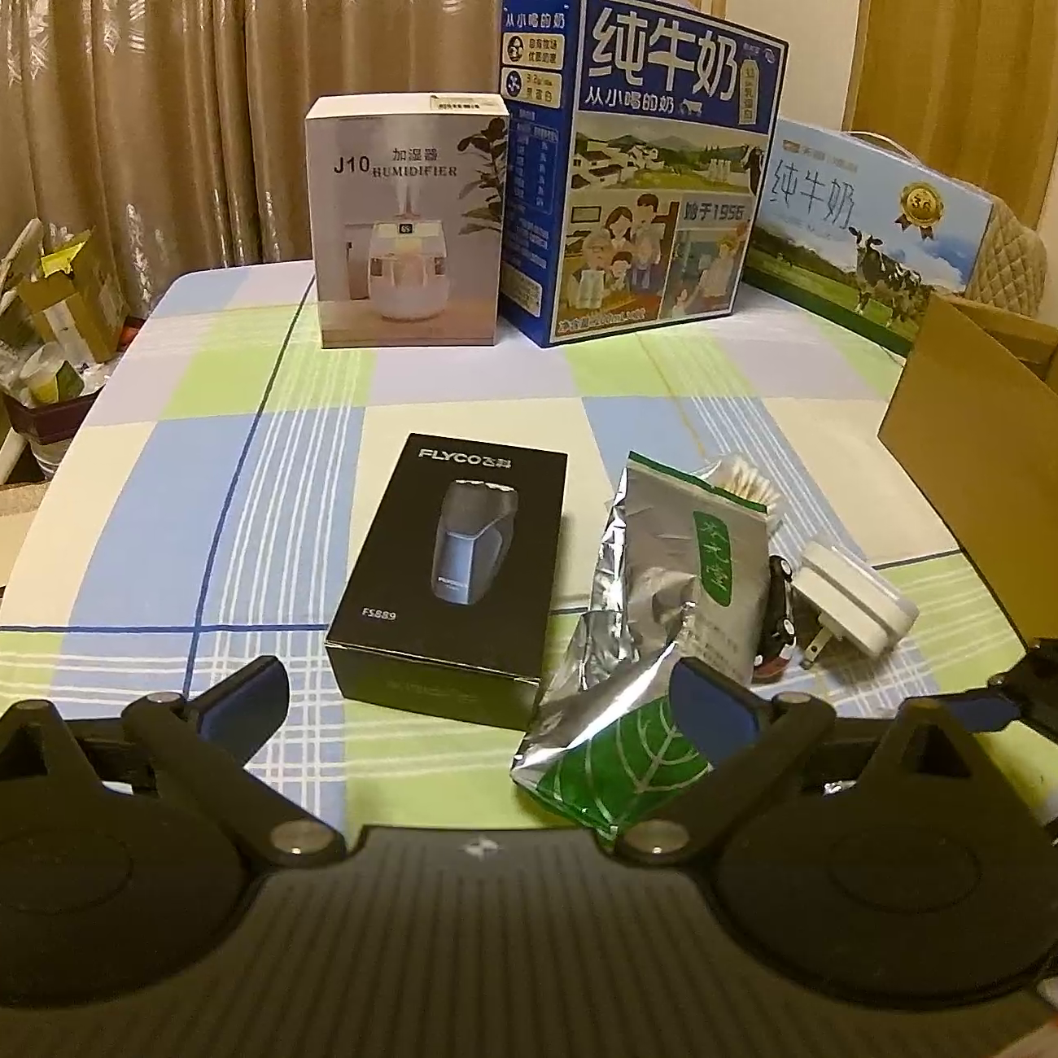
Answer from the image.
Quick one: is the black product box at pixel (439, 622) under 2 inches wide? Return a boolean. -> False
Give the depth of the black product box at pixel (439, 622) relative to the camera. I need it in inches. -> 8.6
